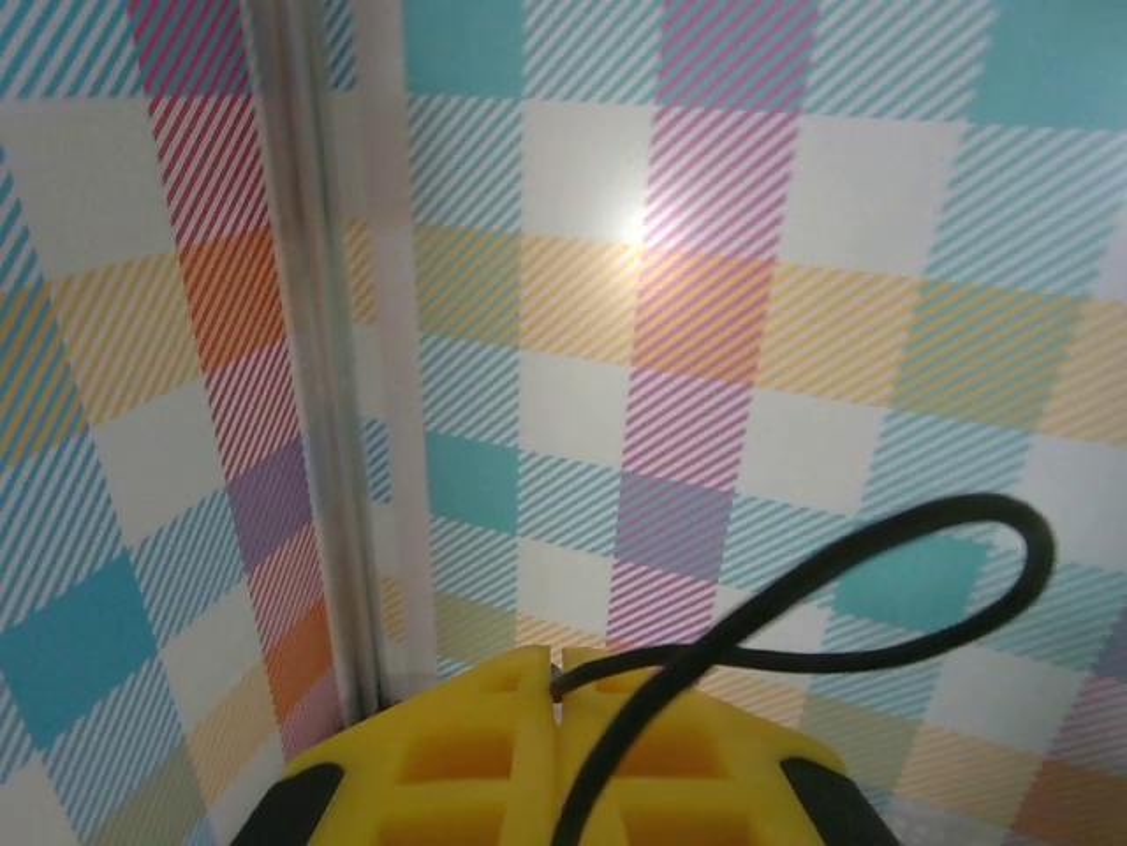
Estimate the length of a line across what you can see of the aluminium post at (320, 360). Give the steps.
Real size ≈ 4.8 cm
Opposite edges: (293, 363), (353, 357)
Size in pixels = sqrt((353 - 293)^2 + (363 - 357)^2) = 60 px
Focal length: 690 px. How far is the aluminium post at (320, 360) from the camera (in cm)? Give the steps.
Distance from the camera = focal length * real size / size in pixels = 690 * 4.8 / 60 = 55.2 cm
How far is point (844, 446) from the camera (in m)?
0.478
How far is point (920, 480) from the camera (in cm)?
46.9
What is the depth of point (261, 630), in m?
0.585
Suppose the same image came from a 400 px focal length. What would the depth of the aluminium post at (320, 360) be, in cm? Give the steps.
Distance from the camera = focal length * real size / size in pixels = 400 * 4.8 / 60 = 32.0 cm
